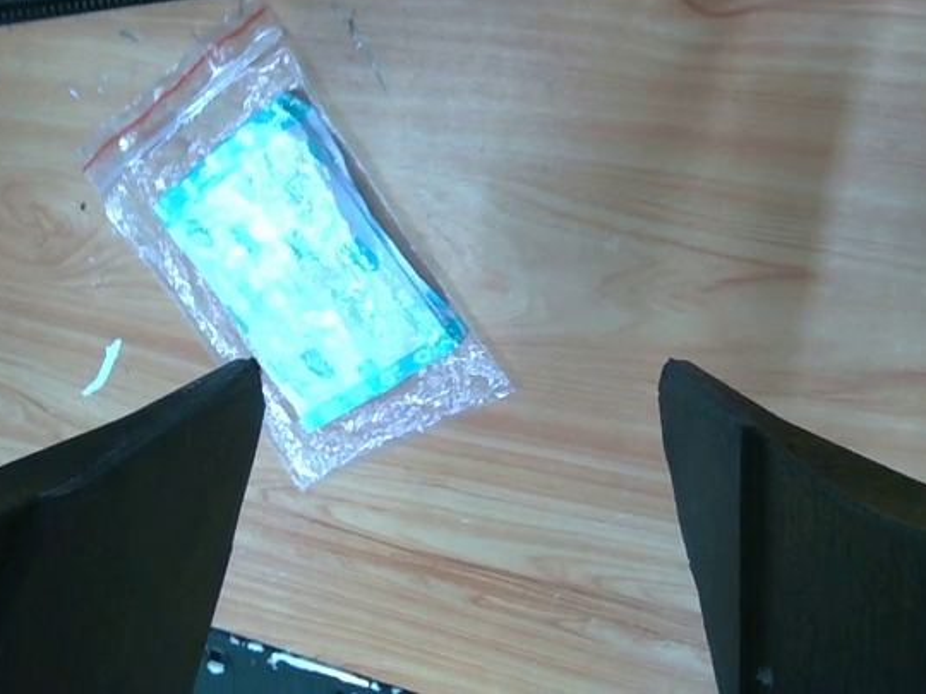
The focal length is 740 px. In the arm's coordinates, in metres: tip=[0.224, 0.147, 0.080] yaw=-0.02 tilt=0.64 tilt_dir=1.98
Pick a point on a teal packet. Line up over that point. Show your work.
Teal packet: at (292, 275)
Spot straight below the gripper: (536, 284)
Error right in the picture ≈ -0.075 m
Error up in the picture ≈ -0.002 m
Picture right, in the arm's axes = (cos(yaw), sin(yaw)) = (cos(-0.02), sin(-0.02)) = (1.000, -0.020)
Picture up, in the arm's axes = (-sin(yaw), cos(yaw)) = (0.020, 1.000)
Move = error right * picture right + error up * picture up = -0.075 * (1.000, -0.020) + (-0.002) * (0.020, 1.000) = (-0.075, -0.001) m
New position = tip + move = (0.224, 0.147) + (-0.075, -0.001) = (0.149, 0.146) m
Distance to move = sqrt((-0.075)^2 + (-0.001)^2) = 0.075 m
Lined up before the move (within 0.02 m)? 0.075 >= 0.02, so no
